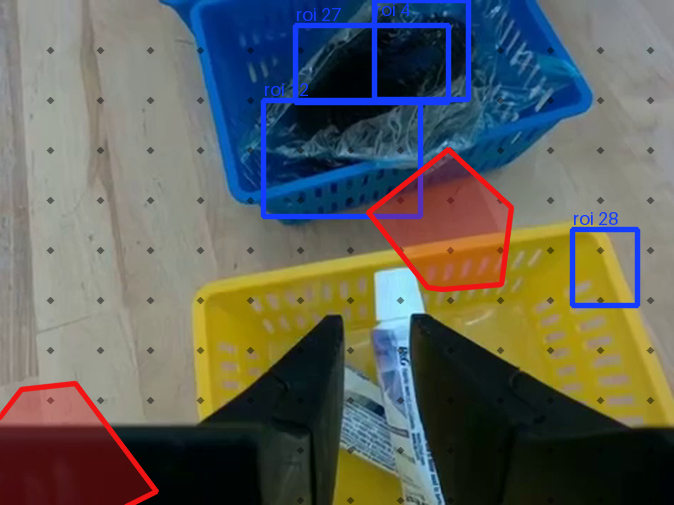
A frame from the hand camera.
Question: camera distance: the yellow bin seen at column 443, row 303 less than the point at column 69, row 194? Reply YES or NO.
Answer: YES

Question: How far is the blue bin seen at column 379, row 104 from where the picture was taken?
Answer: 7.3 in

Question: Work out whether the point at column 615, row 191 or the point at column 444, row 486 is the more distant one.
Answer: the point at column 615, row 191

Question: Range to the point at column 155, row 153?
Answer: 9.9 in

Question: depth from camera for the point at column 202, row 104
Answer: 10.3 in

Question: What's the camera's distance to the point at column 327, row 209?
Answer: 8.7 in

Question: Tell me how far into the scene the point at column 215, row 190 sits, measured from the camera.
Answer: 9.5 in

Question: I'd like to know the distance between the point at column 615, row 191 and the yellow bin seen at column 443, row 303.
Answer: 4.4 in

